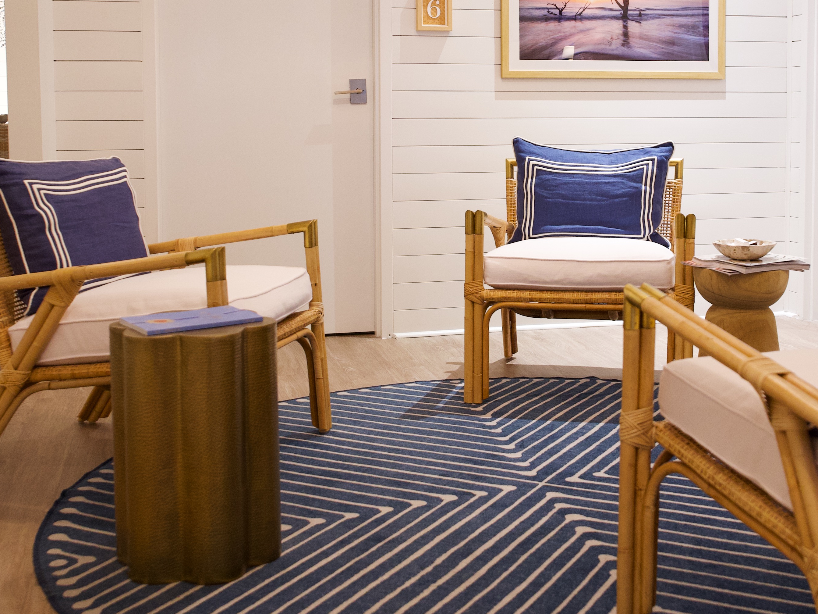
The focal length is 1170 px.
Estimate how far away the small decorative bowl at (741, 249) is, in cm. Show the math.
Opposite edges: (713, 244), (771, 250)
Real size ≈ 17.7 cm
Size in the image = sqrt((771 - 713)^2 + (250 - 244)^2) = 58 px
Depth = focal length * real size / size in the image = 1170 * 17.7 / 58 = 357.1 cm
